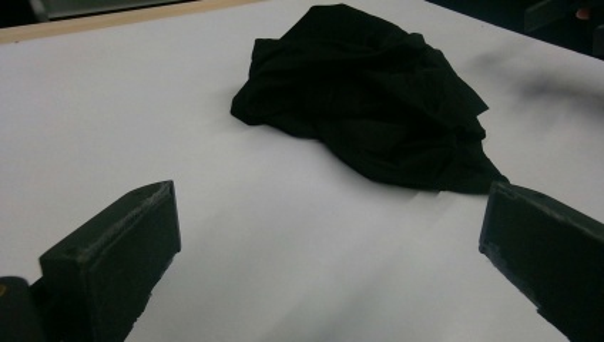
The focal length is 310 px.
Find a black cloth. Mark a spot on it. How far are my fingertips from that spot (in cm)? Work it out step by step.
Where the fingertips would meet: at (328, 191), depth ≈ 11.4 cm
Black cloth: at (351, 86), depth ≈ 22.1 cm
Forward = object depth - fingertip depth = 22.1 - 11.4 = 10.7 cm
Right of the fingertips ≈ 2.5 cm
Down from the fingertips ≈ -6.8 cm
Distance = √(forward² + right² + down²) = √(10.7² + 2.5² + (-6.8)²) = 12.9 cm
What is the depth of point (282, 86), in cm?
21.4
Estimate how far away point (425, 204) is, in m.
0.205
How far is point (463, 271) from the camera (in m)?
0.173
